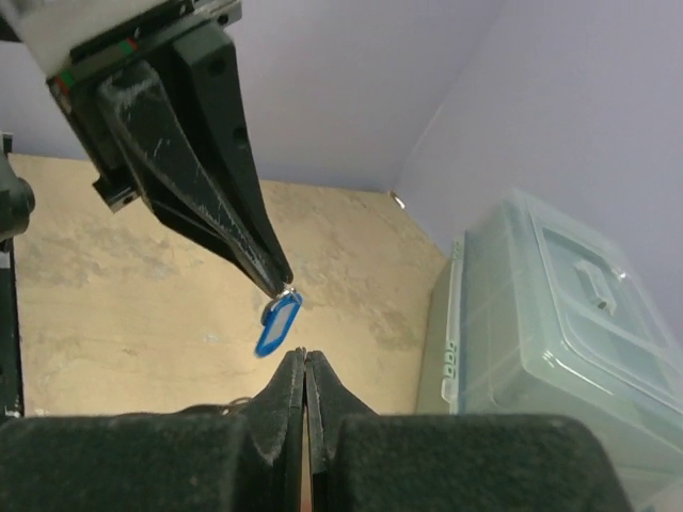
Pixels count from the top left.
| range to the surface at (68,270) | 19 in. |
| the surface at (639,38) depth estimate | 27 in. |
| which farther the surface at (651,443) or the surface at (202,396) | The surface at (202,396). |
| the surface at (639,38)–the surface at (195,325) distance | 29 in. |
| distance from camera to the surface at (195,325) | 20 in. |
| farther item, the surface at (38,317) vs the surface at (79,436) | The surface at (38,317). |
